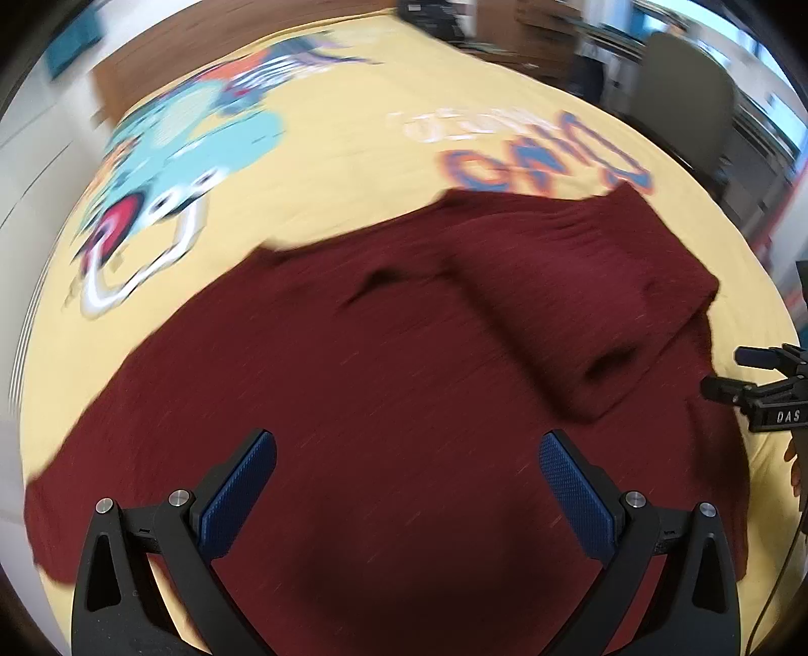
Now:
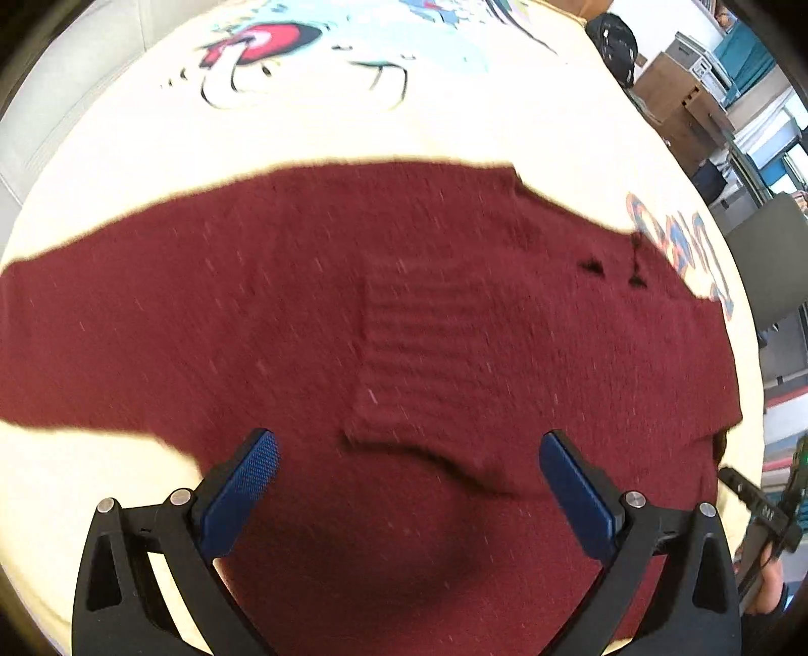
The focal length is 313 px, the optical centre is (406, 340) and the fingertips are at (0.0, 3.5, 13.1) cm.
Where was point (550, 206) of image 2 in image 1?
[317, 247]
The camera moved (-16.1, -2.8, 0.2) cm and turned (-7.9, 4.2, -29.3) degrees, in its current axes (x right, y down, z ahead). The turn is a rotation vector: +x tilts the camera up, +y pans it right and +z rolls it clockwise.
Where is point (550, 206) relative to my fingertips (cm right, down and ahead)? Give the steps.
Same point in image 1: (317, 247)
Lens distortion: too large to triangulate
Depth ≈ 22.4 cm
Right of the camera ≈ 12.1 cm
Down from the camera ≈ -11.2 cm
Offset = (right, down, depth) - fingertips = (12.1, -11.2, 22.4) - (0.0, 3.5, 13.1) = (12.1, -14.7, 9.3) cm
Is that point where the fingertips would close? no
